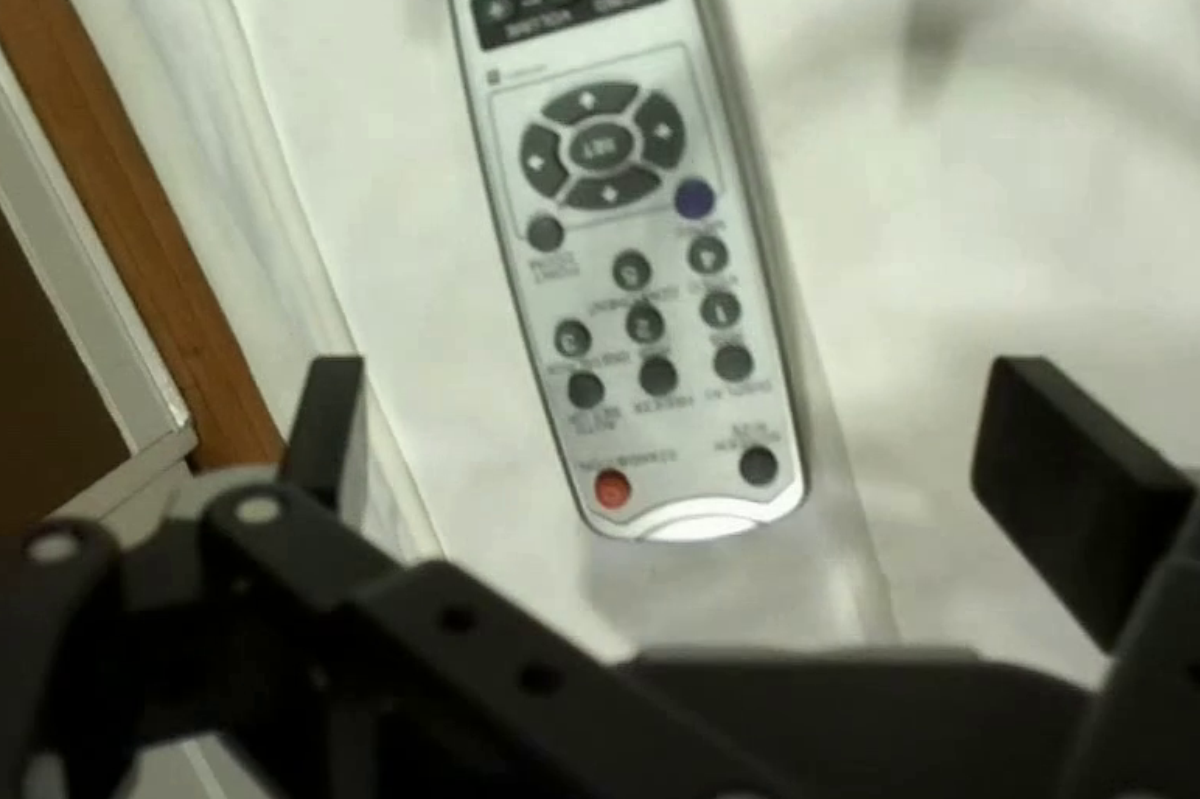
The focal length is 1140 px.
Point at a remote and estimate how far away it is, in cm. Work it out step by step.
Pixel: (619, 187)
Edge pixels: (478, 147), (727, 91)
Size in pixels = √((727 - 478)² + (147 - 91)²) = 255 px
True size ≈ 4.6 cm
Depth = focal length · true size / size in pixels = 1140 · 4.6 / 255 = 20.6 cm
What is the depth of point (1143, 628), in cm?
9.0
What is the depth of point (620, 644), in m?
0.25
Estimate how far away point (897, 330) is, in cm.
22.0
